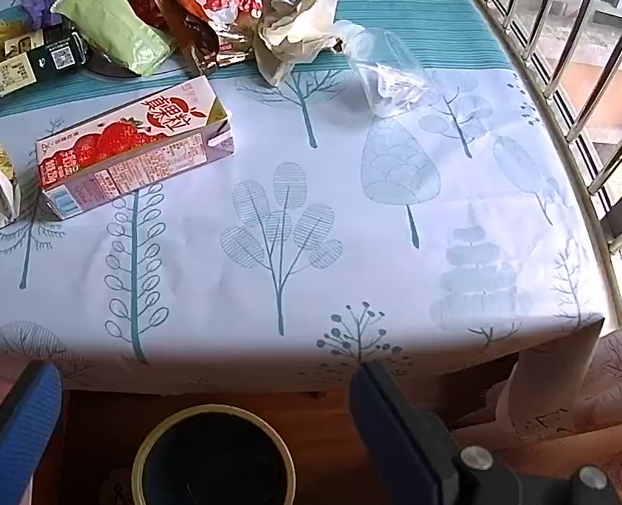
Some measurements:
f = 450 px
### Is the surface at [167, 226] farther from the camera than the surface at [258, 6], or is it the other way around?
the surface at [258, 6]

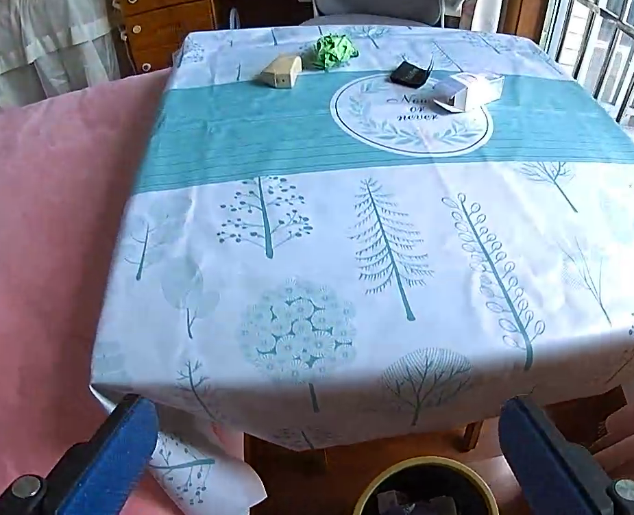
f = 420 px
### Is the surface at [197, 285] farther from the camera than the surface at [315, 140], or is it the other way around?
the surface at [315, 140]

